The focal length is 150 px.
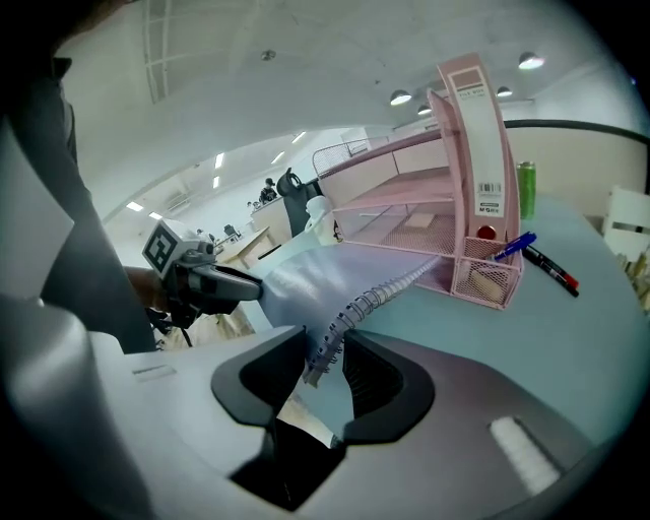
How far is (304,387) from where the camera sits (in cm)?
18.2

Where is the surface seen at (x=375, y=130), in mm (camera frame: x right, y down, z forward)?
(1748, -4478, 4492)

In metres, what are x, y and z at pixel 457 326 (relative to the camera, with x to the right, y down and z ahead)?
(0.186, 0.103, 0.166)

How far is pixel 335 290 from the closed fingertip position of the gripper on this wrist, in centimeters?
3.0

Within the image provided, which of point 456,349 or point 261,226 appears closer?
point 456,349

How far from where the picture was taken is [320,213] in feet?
1.435

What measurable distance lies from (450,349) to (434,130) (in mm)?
259

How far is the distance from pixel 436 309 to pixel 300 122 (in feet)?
12.245

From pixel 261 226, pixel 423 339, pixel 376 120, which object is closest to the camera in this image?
pixel 423 339

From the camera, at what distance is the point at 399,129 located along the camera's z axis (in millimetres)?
5075

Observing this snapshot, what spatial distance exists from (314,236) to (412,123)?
309.18 inches

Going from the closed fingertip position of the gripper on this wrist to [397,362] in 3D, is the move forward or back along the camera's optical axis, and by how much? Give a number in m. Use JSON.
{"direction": "back", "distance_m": 0.053}

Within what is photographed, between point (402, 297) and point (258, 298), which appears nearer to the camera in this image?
point (258, 298)

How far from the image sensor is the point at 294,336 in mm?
87

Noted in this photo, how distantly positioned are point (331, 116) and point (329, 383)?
4.371 metres

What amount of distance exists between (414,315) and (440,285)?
76 millimetres

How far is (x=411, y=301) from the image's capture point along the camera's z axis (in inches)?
9.45

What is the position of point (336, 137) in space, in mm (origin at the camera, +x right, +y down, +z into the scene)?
(347, -4161, 4664)

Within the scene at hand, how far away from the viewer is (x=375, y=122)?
12.855 feet

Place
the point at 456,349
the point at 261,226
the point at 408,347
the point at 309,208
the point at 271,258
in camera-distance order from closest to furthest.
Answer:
the point at 408,347
the point at 456,349
the point at 309,208
the point at 271,258
the point at 261,226

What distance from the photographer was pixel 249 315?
0.374 metres

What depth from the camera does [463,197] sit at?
17.0 centimetres

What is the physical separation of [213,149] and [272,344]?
3032mm

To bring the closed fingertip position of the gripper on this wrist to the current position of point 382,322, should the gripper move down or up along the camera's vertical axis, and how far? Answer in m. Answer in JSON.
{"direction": "down", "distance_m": 0.061}

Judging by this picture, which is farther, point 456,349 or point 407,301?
point 407,301

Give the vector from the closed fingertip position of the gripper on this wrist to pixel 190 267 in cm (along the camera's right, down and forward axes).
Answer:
(-18.2, -3.4, 6.3)

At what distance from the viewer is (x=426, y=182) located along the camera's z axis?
25.8 cm
